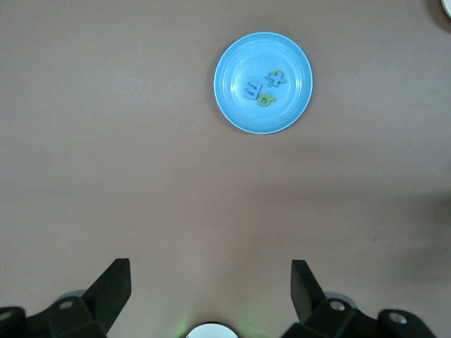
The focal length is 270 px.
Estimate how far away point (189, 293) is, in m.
0.688
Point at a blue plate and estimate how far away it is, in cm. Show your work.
Position in the image: (263, 77)
Opposite edges: (263, 32), (263, 133)
Apparent size = 133 - 32 = 101 px
True size ≈ 19.8 cm
Depth = focal length * true size / apparent size = 270 * 19.8 / 101 = 52.9 cm
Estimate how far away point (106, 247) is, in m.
0.667
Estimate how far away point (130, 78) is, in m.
0.581
